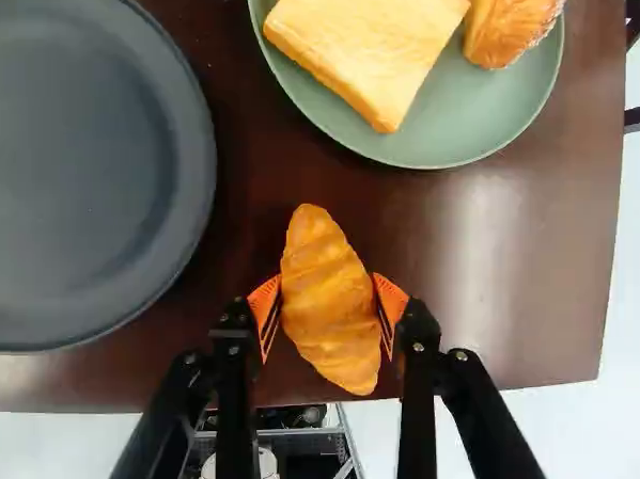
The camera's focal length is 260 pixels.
Check if the croissant at column 329, row 299 is closer to camera than the surface at column 529, row 365. (Y/N)
Y.
Check if the surface at column 150, row 364 is closer to camera than the surface at column 377, row 319. (Y/N)
N.
Check if the surface at column 457, row 437 is closer to camera than the surface at column 303, row 132. (Y/N)
N.
